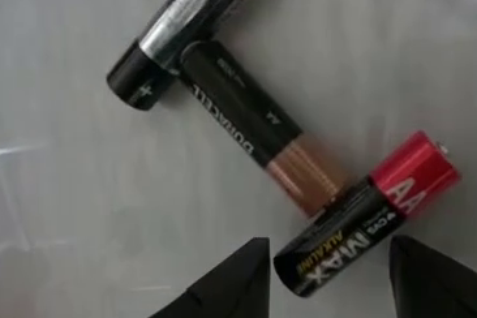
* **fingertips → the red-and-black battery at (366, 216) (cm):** 2
